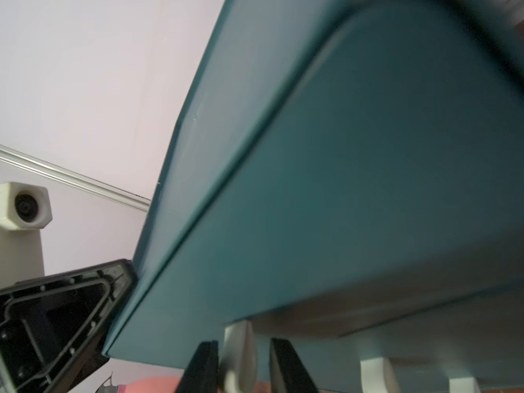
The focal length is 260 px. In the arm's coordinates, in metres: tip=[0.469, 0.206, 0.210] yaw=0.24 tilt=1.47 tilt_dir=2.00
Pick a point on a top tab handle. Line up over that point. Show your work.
Top tab handle: pixel (239, 361)
Spot straight below the gripper: (367, 391)
Offset right in the picture: about 0.009 m (measured parallel to the ground, though from here the point appears left of the landing spot)
Offset up in the picture: about -0.004 m
Picture right, in the arm's axes = (cos(yaw), sin(yaw)) = (cos(0.24), sin(0.24)) = (0.971, 0.238)
Picture up, in the arm's axes = (-sin(yaw), cos(yaw)) = (-0.238, 0.971)
Move = offset right * picture right + offset up * picture up = 0.009 * (0.971, 0.238) + (-0.004) * (-0.238, 0.971) = (0.010, -0.002) m
Goal = tip + move = (0.469, 0.206) + (0.010, -0.002) = (0.479, 0.204) m
Distance to move = sqrt(0.010^2 + (-0.002)^2) = 0.010 m
Lined up already (within 0.02 m)? 0.010 < 0.02, so yes
